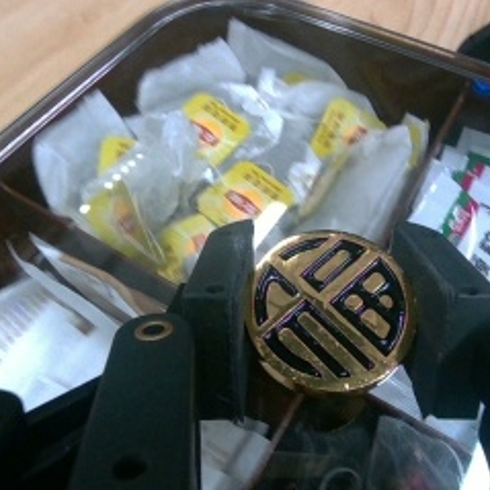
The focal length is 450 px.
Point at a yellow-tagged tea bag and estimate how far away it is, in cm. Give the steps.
Pixel: (224, 128)
Opposite edges: (188, 100), (234, 147)
Apparent span = √((234 - 188)² + (147 - 100)²) = 66 px
True span ≈ 2.8 cm
Depth = focal length × true span / apparent span = 450 × 2.8 / 66 = 19.1 cm
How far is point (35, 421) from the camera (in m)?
0.063
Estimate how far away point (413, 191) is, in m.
0.143
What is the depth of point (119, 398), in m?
0.057
